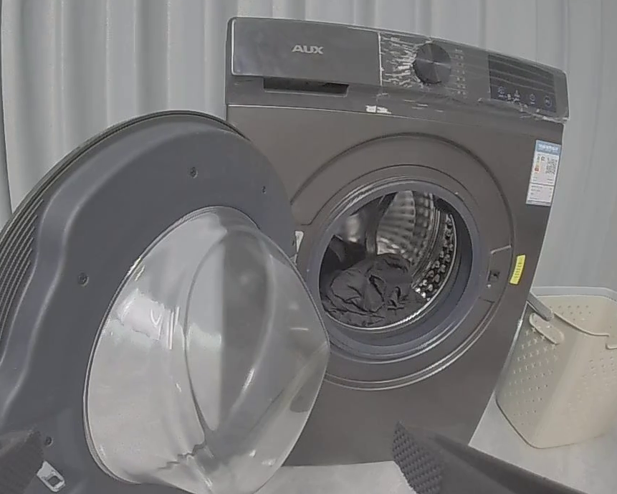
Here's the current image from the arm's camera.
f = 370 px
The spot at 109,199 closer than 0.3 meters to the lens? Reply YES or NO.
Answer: YES
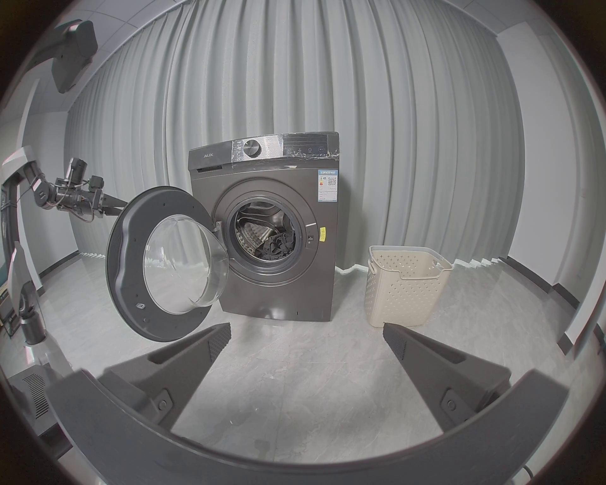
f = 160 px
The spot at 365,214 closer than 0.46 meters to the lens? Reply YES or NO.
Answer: NO
